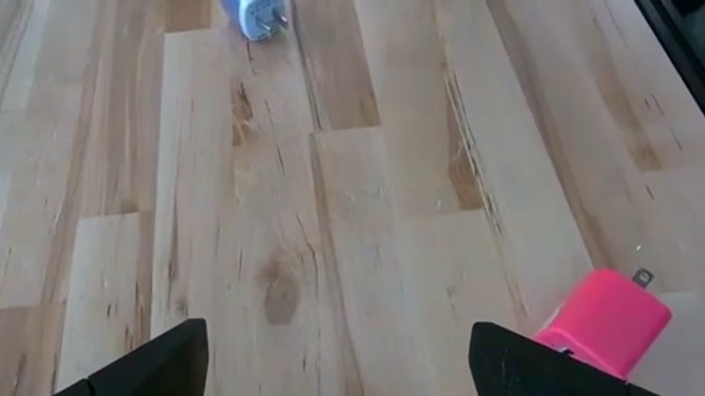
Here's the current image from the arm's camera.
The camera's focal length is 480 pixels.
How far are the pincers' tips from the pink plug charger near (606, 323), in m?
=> About 0.138 m.
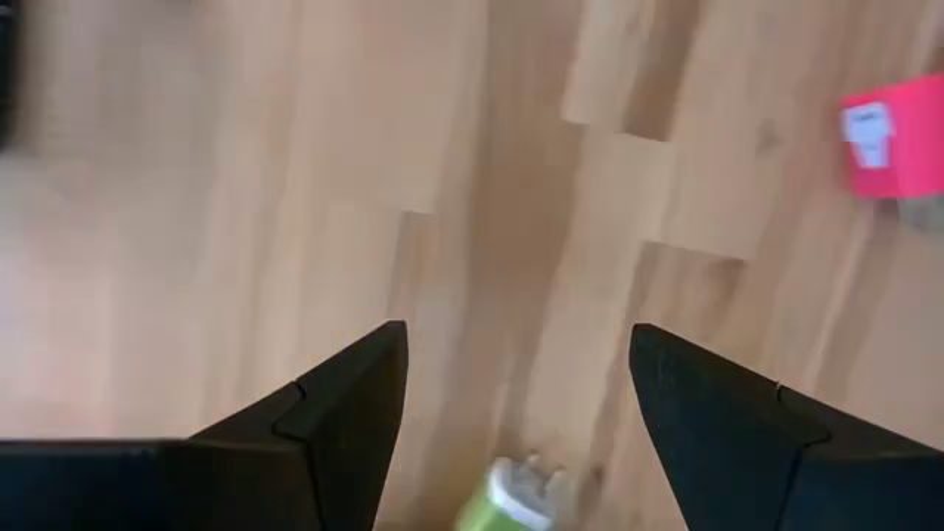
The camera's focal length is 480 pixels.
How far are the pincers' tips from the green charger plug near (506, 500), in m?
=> About 0.110 m.
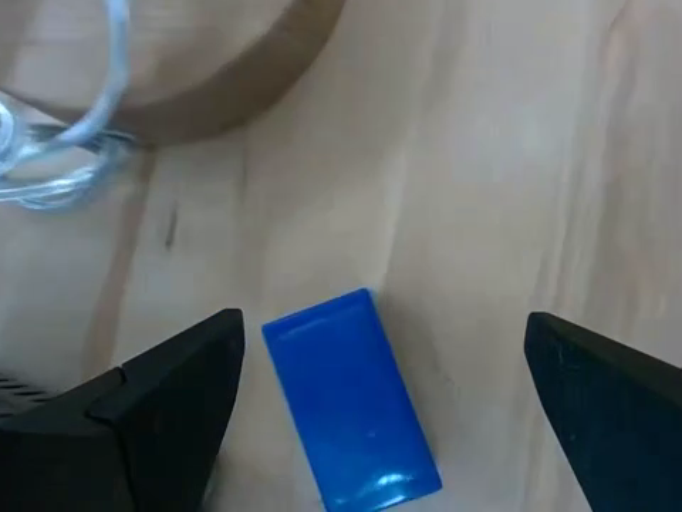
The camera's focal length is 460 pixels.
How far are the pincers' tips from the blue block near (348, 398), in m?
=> About 0.031 m.
